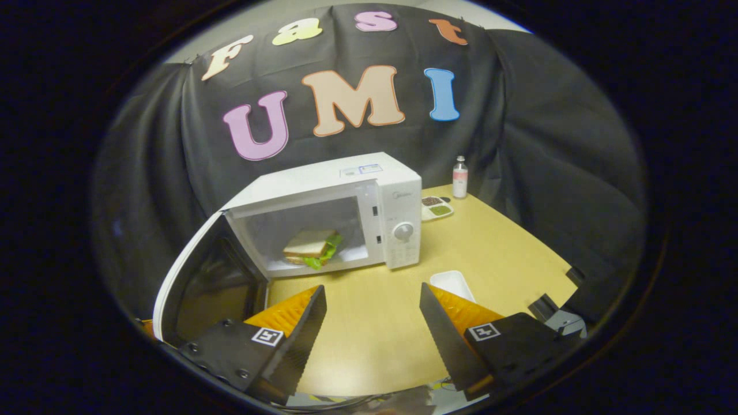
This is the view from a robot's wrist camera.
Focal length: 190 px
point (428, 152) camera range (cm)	73.3
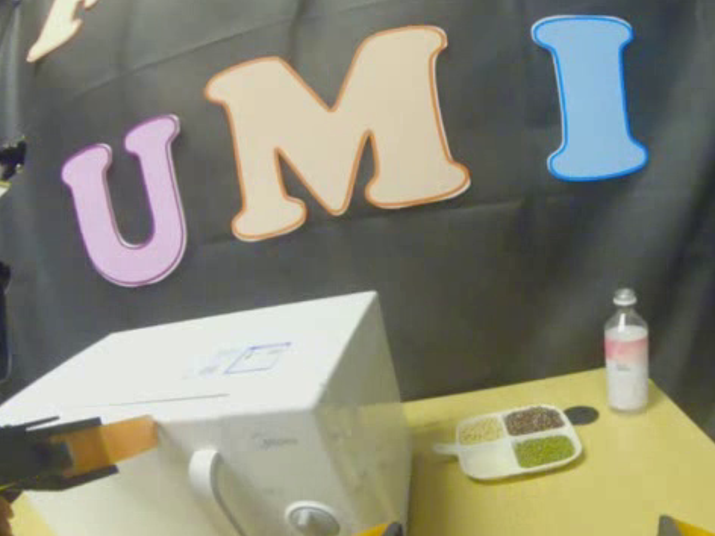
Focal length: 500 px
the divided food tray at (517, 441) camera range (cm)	54.0
